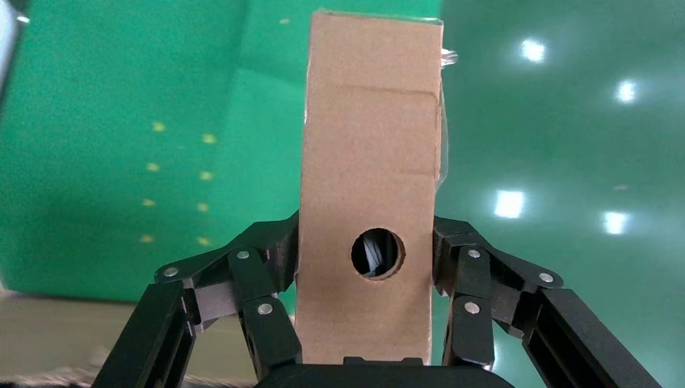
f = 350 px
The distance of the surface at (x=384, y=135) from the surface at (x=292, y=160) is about 0.443 metres.
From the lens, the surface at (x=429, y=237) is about 0.134 metres away.
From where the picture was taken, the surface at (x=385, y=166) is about 0.133 metres away.
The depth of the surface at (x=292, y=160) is 0.564 metres.
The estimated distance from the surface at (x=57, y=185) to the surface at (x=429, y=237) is 0.548 metres.
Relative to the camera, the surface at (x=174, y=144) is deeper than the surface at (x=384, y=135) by 0.387 metres.
